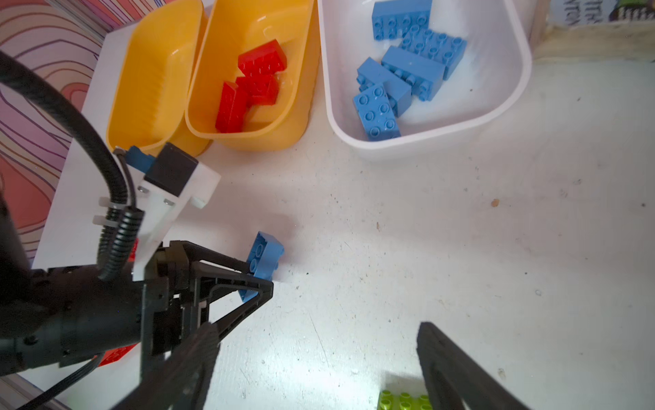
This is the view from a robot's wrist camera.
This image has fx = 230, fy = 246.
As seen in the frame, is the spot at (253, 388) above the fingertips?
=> No.
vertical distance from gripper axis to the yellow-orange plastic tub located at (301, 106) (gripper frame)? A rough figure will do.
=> 62 mm up.
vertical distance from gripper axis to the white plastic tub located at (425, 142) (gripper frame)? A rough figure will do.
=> 43 mm up.
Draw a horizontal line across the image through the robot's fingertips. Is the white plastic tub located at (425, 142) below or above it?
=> Above.
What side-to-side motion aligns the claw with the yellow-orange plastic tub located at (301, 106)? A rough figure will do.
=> 12 mm left.
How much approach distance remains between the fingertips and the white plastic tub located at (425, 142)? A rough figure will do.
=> 138 mm.
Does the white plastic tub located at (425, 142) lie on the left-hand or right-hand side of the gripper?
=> Right.
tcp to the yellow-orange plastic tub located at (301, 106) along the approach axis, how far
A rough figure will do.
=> 228 mm.
